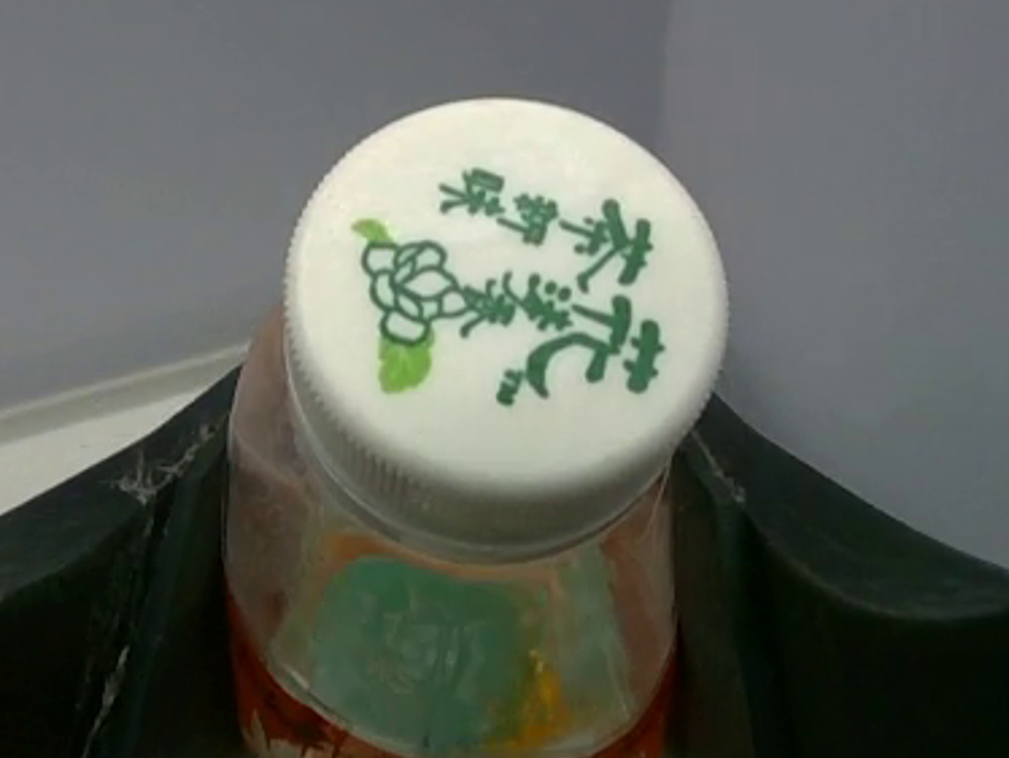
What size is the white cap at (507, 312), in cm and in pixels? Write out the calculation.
Actual size ≈ 3.5 cm
Edges: (507, 101), (507, 557)
Size in the image = 557 - 101 = 456 px
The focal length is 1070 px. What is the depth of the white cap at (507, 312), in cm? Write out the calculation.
Depth = focal length × actual size / size in the image = 1070 × 3.5 / 456 = 8.2 cm
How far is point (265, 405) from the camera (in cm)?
10.8
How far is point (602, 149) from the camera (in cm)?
8.5
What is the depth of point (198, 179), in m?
0.705
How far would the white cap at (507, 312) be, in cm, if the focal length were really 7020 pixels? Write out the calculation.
Depth = focal length × actual size / size in the image = 7020 × 3.5 / 456 = 53.9 cm
